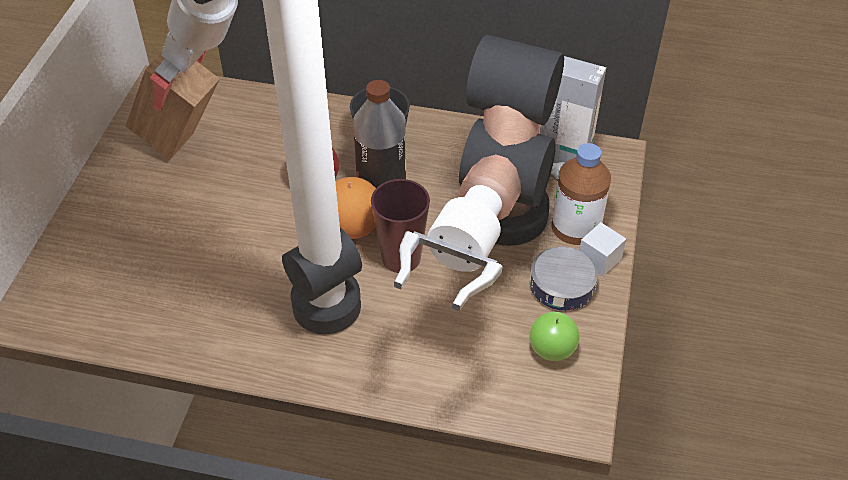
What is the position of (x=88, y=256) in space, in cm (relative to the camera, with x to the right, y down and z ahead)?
(-44.7, 2.2, 136.1)

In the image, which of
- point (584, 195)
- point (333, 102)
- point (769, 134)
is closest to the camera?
point (584, 195)

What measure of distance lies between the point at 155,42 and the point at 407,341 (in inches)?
73.72

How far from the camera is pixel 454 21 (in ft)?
5.915

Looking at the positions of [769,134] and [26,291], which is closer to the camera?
[26,291]

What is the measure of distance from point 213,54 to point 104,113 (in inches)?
53.61

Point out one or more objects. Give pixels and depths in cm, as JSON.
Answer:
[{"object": "can", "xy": [563, 278], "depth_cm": 129.6}, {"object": "bottle", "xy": [580, 195], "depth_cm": 130.5}]

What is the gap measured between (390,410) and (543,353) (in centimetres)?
19.6

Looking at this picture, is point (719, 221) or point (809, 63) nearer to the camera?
point (719, 221)

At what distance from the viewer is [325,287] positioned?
121.3cm

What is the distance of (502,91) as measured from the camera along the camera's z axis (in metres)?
1.163

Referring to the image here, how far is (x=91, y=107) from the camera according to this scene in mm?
1465

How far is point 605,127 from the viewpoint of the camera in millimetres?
1911

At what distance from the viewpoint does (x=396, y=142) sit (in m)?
1.338

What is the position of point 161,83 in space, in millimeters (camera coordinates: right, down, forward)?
(-314, -187, 1221)

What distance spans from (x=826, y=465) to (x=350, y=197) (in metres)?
1.227

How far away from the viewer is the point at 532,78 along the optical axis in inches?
45.24

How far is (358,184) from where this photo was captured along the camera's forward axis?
1.345m
